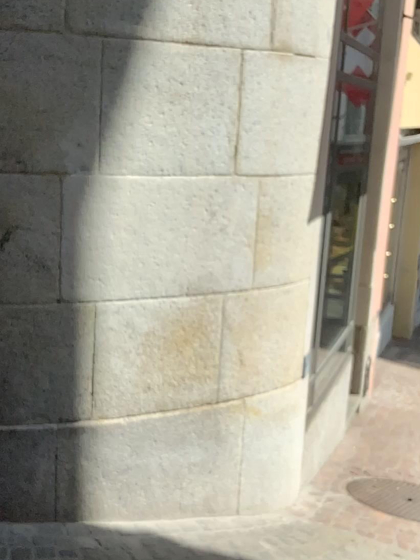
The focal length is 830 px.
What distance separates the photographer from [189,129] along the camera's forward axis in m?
3.33

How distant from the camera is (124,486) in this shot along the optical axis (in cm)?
351

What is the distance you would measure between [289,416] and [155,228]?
1.28m

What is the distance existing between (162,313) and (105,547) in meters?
0.97

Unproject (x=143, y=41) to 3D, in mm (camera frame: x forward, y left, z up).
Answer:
(3155, 253, 910)

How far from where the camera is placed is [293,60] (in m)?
3.58

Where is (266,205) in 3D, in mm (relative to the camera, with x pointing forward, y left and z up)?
(3653, -246, 324)

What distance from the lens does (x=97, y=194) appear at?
3.19m

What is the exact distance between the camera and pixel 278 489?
4056 millimetres

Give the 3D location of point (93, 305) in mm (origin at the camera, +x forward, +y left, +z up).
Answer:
(3282, 464, -102)

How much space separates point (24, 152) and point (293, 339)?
1.62m

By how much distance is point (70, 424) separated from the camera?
11.0 feet

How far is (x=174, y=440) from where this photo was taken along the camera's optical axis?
3.60 metres

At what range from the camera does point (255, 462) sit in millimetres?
3917

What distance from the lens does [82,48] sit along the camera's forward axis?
10.0 feet
